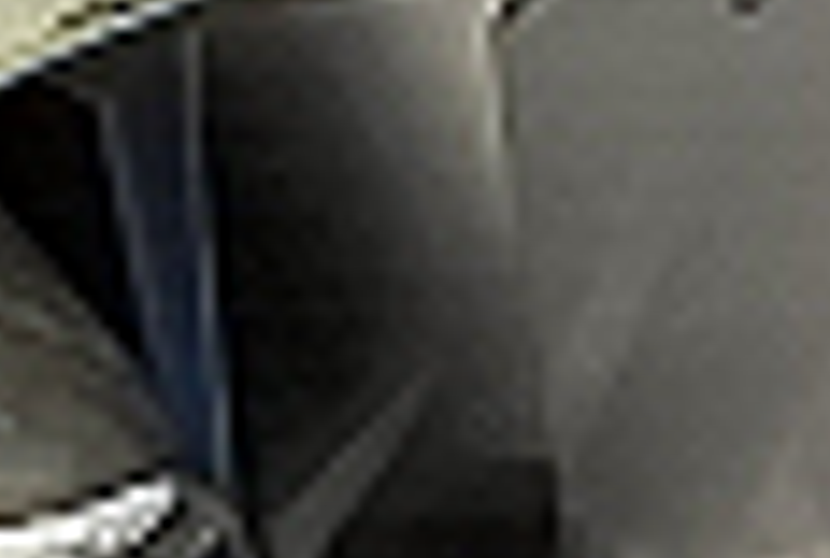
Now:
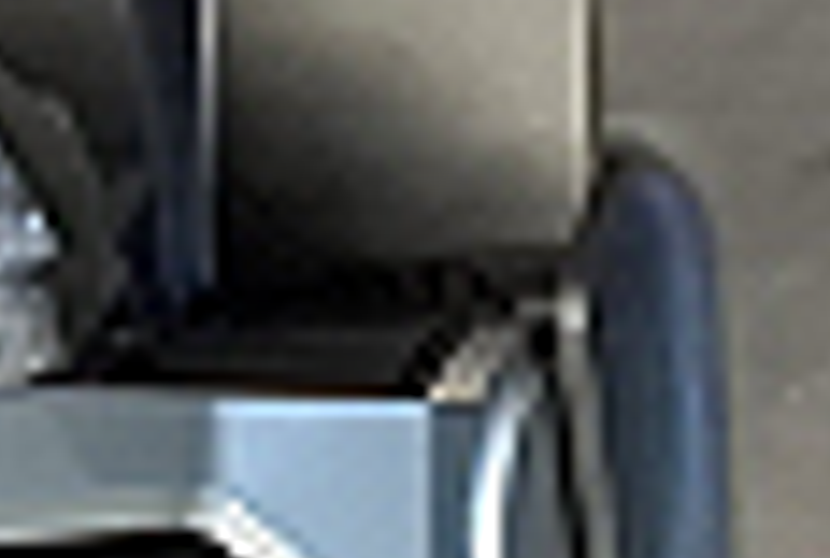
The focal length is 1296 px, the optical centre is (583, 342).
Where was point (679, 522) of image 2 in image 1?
out of view
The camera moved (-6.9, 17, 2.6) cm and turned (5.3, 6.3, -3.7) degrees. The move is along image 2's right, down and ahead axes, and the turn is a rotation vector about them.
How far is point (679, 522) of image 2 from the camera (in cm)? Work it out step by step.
Same point in image 1: out of view, so can't triangulate
Depth by eye ≈ 40.1 cm
